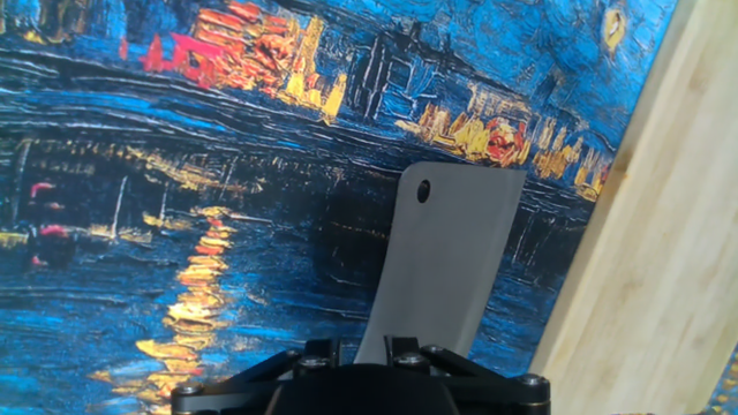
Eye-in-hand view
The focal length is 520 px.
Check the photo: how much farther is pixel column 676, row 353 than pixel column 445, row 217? Along the depth axis, pixel column 676, row 353 lies beyond pixel column 445, row 217 by 13.9 centimeters.
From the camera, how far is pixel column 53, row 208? Pixel column 53, row 208 appears at a camera distance of 19.3 centimeters.
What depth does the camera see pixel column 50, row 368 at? The scene depth at pixel column 50, row 368 is 21.0 centimeters.
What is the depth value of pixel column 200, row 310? The distance between the lens and pixel column 200, row 310 is 23.3 centimeters.
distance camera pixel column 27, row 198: The camera's distance to pixel column 27, row 198 comes out to 18.8 centimeters.
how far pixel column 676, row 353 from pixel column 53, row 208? The distance separating pixel column 676, row 353 and pixel column 53, row 208 is roughly 43.8 centimeters.
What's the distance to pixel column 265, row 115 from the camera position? Seen from the camera, pixel column 265, row 115 lies at a depth of 21.9 centimeters.
